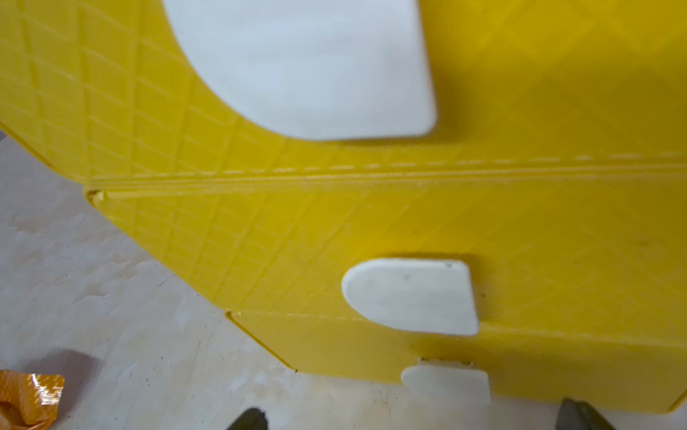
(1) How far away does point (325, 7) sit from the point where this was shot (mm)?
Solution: The depth is 54 millimetres.
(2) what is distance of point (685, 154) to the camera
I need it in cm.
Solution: It's about 5.9 centimetres away.
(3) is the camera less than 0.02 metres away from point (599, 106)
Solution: No
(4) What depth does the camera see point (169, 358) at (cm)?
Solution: It's roughly 27.9 centimetres from the lens.
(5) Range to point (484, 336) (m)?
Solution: It's roughly 0.136 metres from the lens.
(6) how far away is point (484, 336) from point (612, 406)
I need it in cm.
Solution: Roughly 8.5 centimetres in a straight line.
